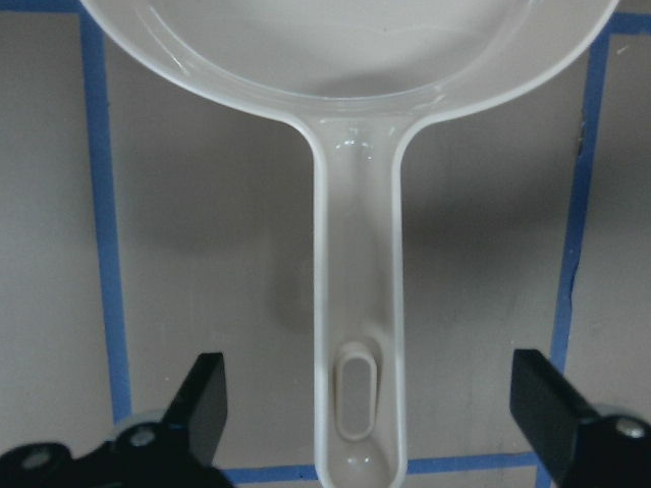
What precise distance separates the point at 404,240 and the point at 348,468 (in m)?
0.11

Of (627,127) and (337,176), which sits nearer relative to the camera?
(337,176)

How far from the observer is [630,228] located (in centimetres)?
25.1

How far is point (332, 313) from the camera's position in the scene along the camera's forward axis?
0.599 feet

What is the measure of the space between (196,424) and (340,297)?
82mm

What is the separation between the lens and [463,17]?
0.22m

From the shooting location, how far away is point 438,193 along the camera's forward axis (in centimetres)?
24.0

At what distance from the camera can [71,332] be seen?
0.24m

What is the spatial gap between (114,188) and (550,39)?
0.673 ft

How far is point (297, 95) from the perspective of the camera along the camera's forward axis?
221mm

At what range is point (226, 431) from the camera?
0.26 metres

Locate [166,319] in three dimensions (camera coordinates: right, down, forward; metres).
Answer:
(-0.081, 0.038, 0.244)

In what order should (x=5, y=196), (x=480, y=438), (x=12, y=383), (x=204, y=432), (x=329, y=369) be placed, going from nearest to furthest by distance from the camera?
(x=204, y=432) → (x=329, y=369) → (x=5, y=196) → (x=12, y=383) → (x=480, y=438)

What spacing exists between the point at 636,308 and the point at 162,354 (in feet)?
0.85

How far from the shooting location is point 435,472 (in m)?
0.28

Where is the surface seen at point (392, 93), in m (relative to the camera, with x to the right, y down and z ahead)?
(0.032, -0.071, 0.224)

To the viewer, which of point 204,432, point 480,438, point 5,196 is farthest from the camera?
point 480,438

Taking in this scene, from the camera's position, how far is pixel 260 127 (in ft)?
0.74

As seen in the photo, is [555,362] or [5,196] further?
[555,362]

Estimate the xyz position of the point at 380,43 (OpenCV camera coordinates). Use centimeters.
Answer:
(2.5, -9.2, 21.8)

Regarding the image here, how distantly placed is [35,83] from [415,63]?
0.567ft

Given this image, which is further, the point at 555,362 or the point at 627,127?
the point at 555,362

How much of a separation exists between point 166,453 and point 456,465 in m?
0.23
